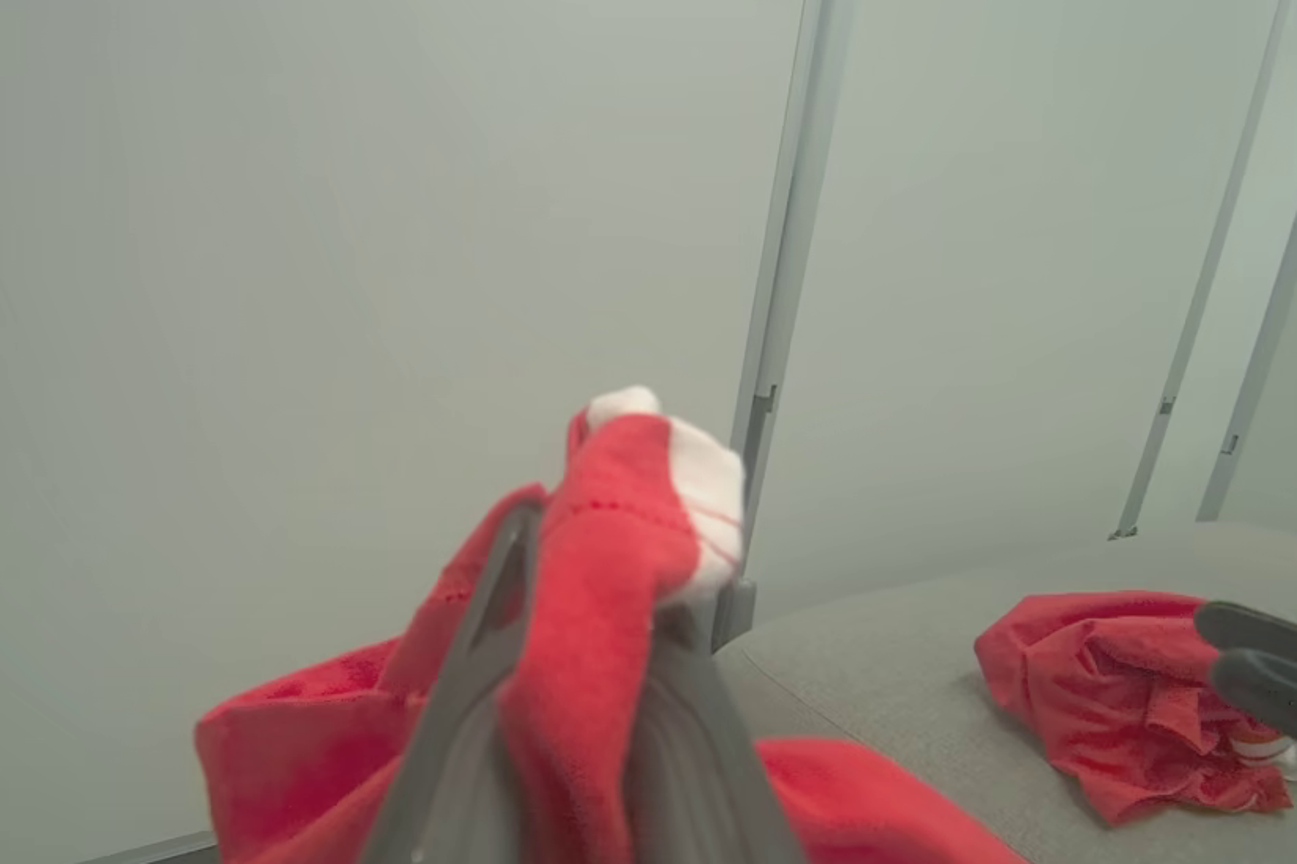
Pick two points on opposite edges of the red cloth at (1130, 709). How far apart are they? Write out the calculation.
Actual span: about 14.4 cm
Endpoints: (1120, 591), (1140, 815)
Span in pixels = sqrt((1140 - 1120)^2 + (815 - 591)^2) = 225 px
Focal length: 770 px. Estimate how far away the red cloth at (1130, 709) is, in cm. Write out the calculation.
Distance from the camera = focal length * actual span / span in pixels = 770 * 14.4 / 225 = 49.3 cm
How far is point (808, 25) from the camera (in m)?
0.81
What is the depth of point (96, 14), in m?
0.50
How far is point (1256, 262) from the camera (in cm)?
138.2
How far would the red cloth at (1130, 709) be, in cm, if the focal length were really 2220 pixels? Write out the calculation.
Distance from the camera = focal length * actual span / span in pixels = 2220 * 14.4 / 225 = 142.1 cm
